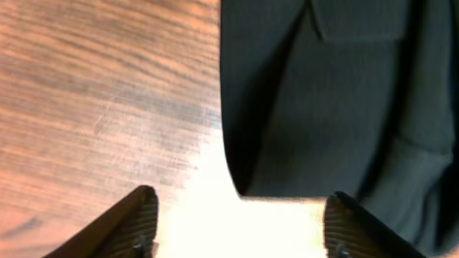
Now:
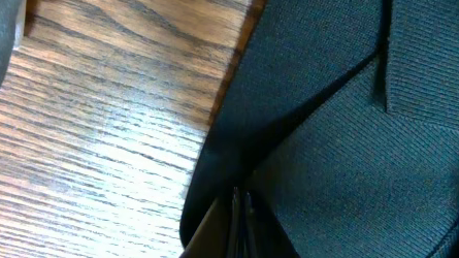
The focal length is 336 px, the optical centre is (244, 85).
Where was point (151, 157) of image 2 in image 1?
[71, 42]
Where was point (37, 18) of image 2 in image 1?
out of view
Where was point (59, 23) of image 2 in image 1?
out of view
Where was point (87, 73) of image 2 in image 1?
out of view
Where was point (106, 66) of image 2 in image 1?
out of view
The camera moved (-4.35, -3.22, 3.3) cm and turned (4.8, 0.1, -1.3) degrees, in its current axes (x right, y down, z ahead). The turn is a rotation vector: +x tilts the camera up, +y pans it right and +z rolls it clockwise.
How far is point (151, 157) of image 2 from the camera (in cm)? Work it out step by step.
Same point in image 1: (71, 42)
Lens distortion: small
Corrected for the turn = (71, 42) rotated by (-4.8, -0.1, 1.3) degrees = (72, 66)
Disparity in y = 66 - 157 = -91 px
Pixels from centre = 66 - 85 = -19 px
Depth = (focal length · move down - pixels from centre · move ahead) / disparity = (336 · (-3.22) - (-19) · 3.3) / (-91) = (-1081.92 - (-62.7)) / (-91) = -1019.22 / (-91) = 11.2 cm
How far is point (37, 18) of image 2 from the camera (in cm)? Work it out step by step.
Same point in image 1: out of view, so can't triangulate
Depth by eye ≈ 9.6 cm
